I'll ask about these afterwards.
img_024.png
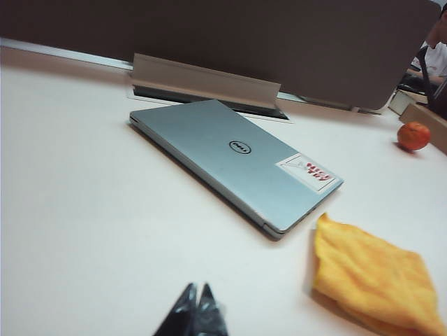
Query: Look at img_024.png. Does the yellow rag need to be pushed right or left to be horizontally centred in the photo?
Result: left
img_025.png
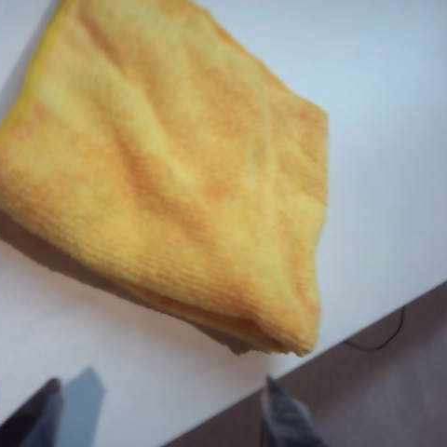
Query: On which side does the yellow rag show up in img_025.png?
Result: left
